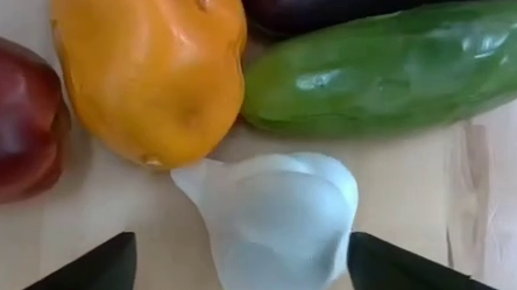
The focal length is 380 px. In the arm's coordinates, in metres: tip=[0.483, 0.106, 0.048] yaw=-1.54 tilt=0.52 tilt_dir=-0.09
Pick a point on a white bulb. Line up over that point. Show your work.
White bulb: pixel (276, 233)
Where the gripper would land: (251, 252)
Offset right in the image ≈ 0.006 m
Offset up in the image ≈ 0.005 m
Image right, in the arm's axes = (cos(yaw), sin(yaw)) = (cos(-1.54), sin(-1.54)) = (0.031, -1.000)
Image up, in the arm's axes = (-sin(yaw), cos(yaw)) = (1.000, 0.031)
Move = offset right * image right + offset up * image up = 0.006 * (0.031, -1.000) + 0.005 * (1.000, 0.031) = (0.005, -0.006) m
New position = tip + move = (0.483, 0.106) + (0.005, -0.006) = (0.488, 0.100) m
Length of the move = sqrt(0.005^2 + (-0.006)^2) = 0.008 m
Lined up to begin with (within 0.02 m)? 0.008 < 0.02, so yes
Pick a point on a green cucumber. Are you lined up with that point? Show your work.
Green cucumber: pixel (404, 66)
Where the gripper would land: (251, 252)
Offset right in the image ≈ 0.059 m
Offset up in the image ≈ 0.067 m
Image right, in the arm's axes = (cos(yaw), sin(yaw)) = (cos(-1.54), sin(-1.54)) = (0.031, -1.000)
Image up, in the arm's axes = (-sin(yaw), cos(yaw)) = (1.000, 0.031)
Move = offset right * image right + offset up * image up = 0.059 * (0.031, -1.000) + 0.067 * (1.000, 0.031) = (0.069, -0.057) m
New position = tip + move = (0.483, 0.106) + (0.069, -0.057) = (0.552, 0.049) m
Length of the move = sqrt(0.069^2 + (-0.057)^2) = 0.089 m
Lined up (within 0.02 m)? 0.089 >= 0.02, so no
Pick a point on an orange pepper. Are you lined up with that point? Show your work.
Orange pepper: pixel (150, 68)
Where the gripper would land: (251, 252)
Offset right in the image ≈ -0.030 m
Offset up in the image ≈ 0.049 m
Image right, in the arm's axes = (cos(yaw), sin(yaw)) = (cos(-1.54), sin(-1.54)) = (0.031, -1.000)
Image up, in the arm's axes = (-sin(yaw), cos(yaw)) = (1.000, 0.031)
Move = offset right * image right + offset up * image up = -0.030 * (0.031, -1.000) + 0.049 * (1.000, 0.031) = (0.048, 0.032) m
New position = tip + move = (0.483, 0.106) + (0.048, 0.032) = (0.531, 0.138) m
Length of the move = sqrt(0.048^2 + 0.032^2) = 0.058 m
Lined up (within 0.02 m)? 0.058 >= 0.02, so no
